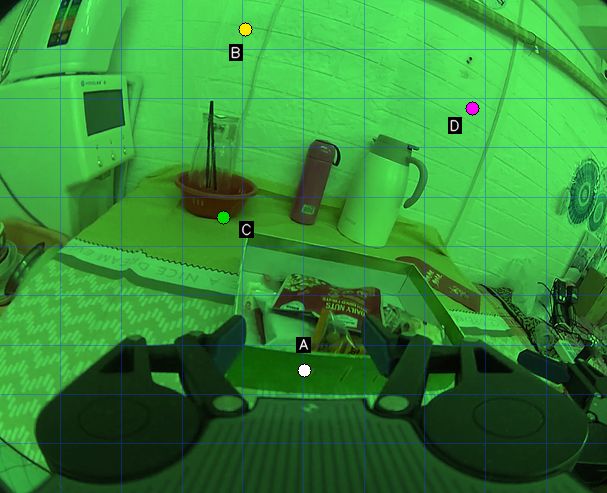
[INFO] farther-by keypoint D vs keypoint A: 383 mm
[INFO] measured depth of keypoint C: 555 mm
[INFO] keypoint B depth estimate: 493 mm
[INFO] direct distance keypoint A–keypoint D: 784 mm
